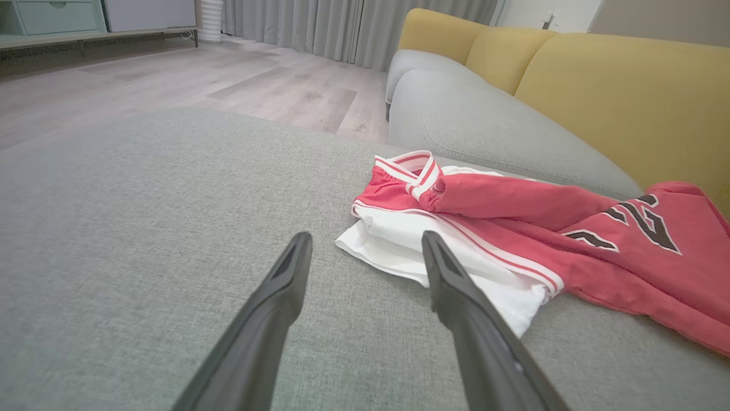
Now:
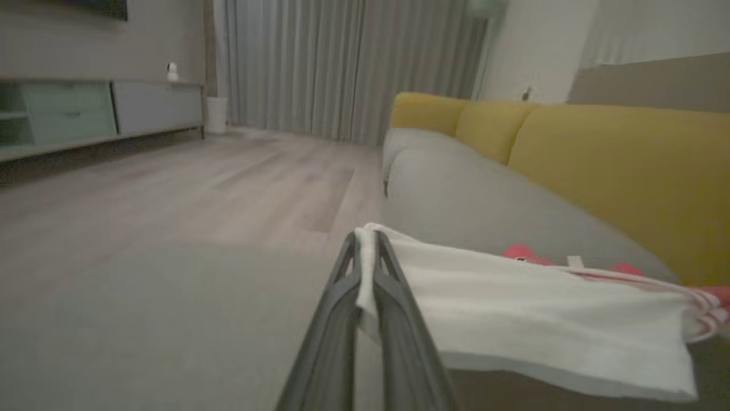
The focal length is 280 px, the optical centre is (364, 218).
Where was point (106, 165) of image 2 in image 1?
[97, 65]
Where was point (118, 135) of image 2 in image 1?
[109, 32]
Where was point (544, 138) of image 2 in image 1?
[555, 68]
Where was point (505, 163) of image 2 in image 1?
[512, 93]
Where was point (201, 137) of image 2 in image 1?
[194, 44]
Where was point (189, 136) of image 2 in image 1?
[181, 42]
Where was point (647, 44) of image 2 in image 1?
out of view
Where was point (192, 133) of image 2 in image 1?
[184, 40]
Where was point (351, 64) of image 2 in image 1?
out of view
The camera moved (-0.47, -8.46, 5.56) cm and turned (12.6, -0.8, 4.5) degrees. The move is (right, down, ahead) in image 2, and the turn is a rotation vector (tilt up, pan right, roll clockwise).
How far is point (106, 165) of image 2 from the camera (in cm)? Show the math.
Match in image 1: (97, 65)
Lens distortion: too large to triangulate
Depth ≈ 161.0 cm
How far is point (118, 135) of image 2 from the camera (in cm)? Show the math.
Match in image 1: (109, 32)
Lens distortion: too large to triangulate
Depth ≈ 168.0 cm
